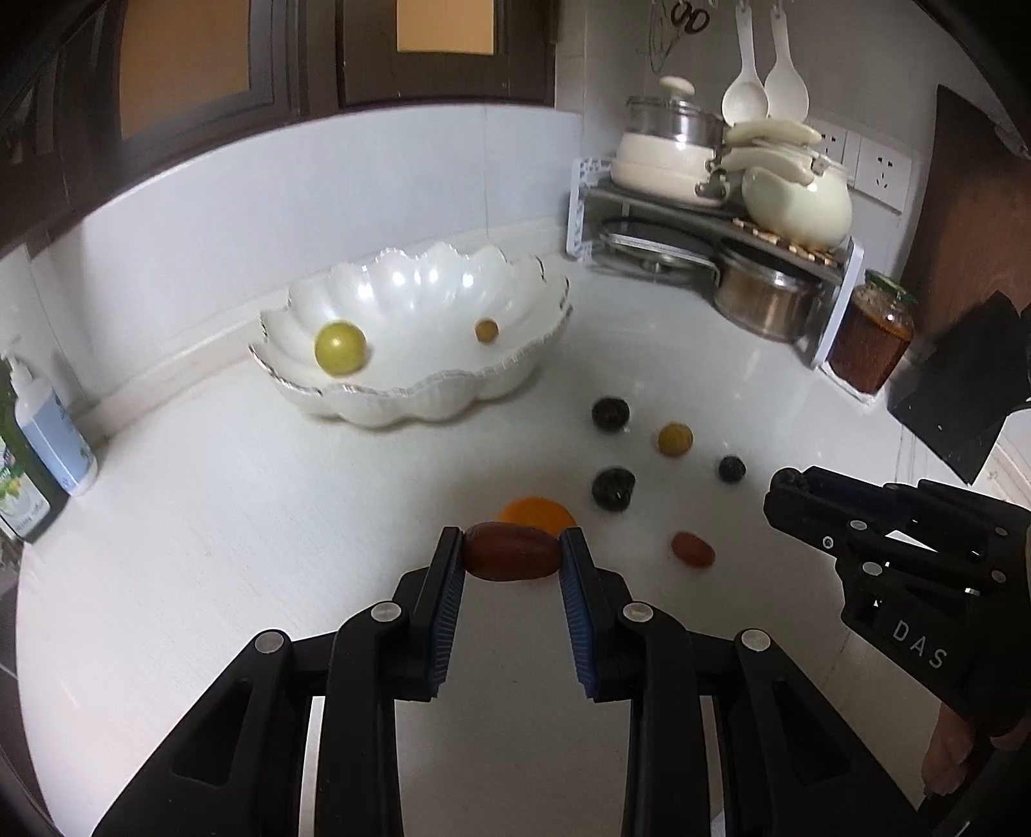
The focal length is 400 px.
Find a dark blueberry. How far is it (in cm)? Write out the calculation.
Position in the image: (613, 487)
Edge pixels: (606, 510), (618, 467)
Size in the image = √((618 - 606)² + (510 - 467)²) = 45 px
Physical size ≈ 2.8 cm
Depth = focal length × physical size / size in the image = 400 × 2.8 / 45 = 24.9 cm
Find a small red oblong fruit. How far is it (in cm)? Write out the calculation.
Position in the image: (495, 550)
Edge pixels: (511, 523), (511, 580)
Size in the image = 580 - 523 = 57 px
Physical size ≈ 1.7 cm
Depth = focal length × physical size / size in the image = 400 × 1.7 / 57 = 11.9 cm
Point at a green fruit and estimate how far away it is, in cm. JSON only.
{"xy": [341, 341], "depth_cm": 31.4}
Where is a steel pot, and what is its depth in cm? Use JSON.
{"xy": [764, 295], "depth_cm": 39.2}
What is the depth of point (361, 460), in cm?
27.8
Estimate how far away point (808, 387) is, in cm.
35.6
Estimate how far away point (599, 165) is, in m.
0.476
